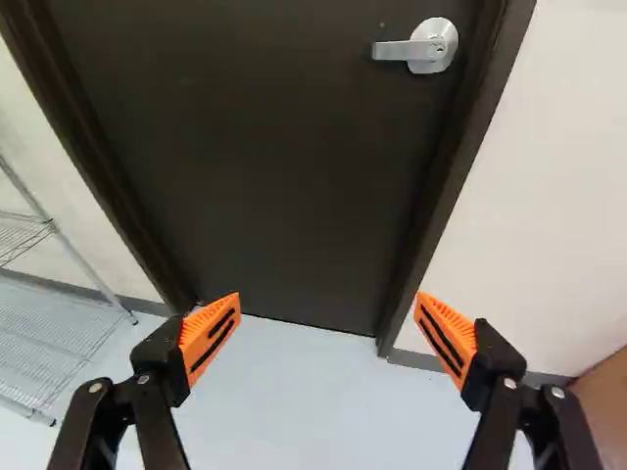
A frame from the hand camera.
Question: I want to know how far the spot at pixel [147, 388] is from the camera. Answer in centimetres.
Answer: About 9.9 cm from the camera.

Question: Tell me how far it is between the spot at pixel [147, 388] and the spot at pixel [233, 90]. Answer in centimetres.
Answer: Approximately 52.6 cm.

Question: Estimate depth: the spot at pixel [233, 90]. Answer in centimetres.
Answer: About 46.1 cm.

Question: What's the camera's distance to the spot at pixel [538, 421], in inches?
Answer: The depth is 4.0 in.

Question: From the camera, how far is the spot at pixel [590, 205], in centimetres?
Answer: About 44.3 cm.

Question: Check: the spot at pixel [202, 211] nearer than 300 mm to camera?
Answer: no

